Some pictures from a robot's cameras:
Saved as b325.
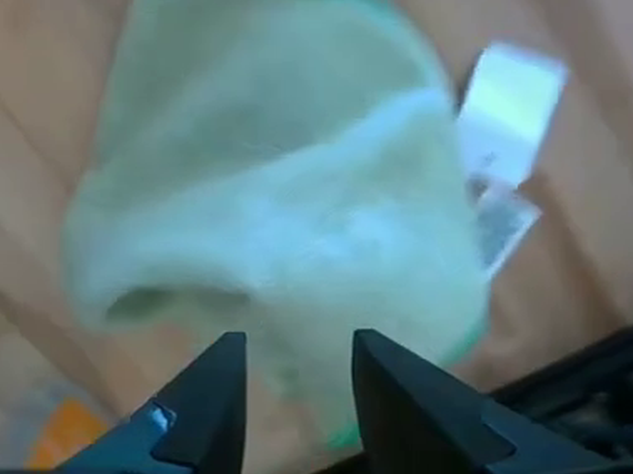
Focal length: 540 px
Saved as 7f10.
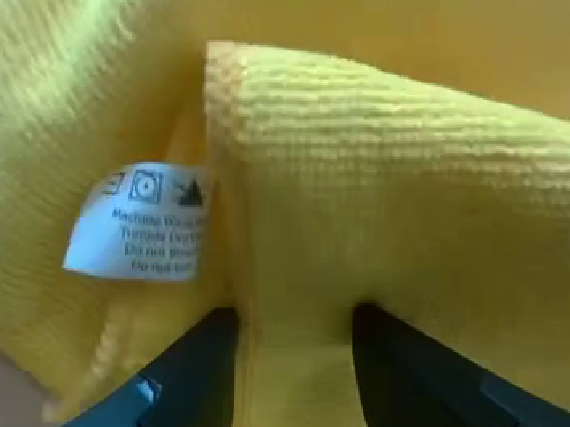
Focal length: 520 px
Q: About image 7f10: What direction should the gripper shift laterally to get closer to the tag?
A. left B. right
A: A
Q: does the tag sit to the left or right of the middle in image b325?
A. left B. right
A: B
